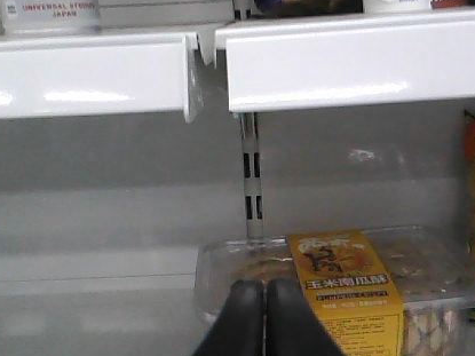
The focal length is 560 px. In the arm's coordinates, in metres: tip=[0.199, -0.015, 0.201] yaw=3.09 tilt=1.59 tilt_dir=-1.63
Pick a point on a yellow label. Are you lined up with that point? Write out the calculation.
Yellow label: pixel (348, 286)
Spot straight below the gripper: below the picture
Gap right in the picture: about 0.064 m
Gap up in the picture: about 0.288 m
Picture right, in the arm's axes = (cos(yaw), sin(yaw)) = (cos(3.09), sin(3.09)) = (-0.999, 0.052)
Picture up, in the arm's axes = (-sin(yaw), cos(yaw)) = (-0.052, -0.999)
Move = gap right * picture right + gap up * picture up = 0.064 * (-0.999, 0.052) + 0.288 * (-0.052, -0.999) = (-0.079, -0.284) m
Target = tip + move = (0.199, -0.015) + (-0.079, -0.284) = (0.120, -0.299) m
Length of the move = sqrt((-0.079)^2 + (-0.284)^2) = 0.295 m
Lined up (within 0.02 m)? 0.295 >= 0.02, so no
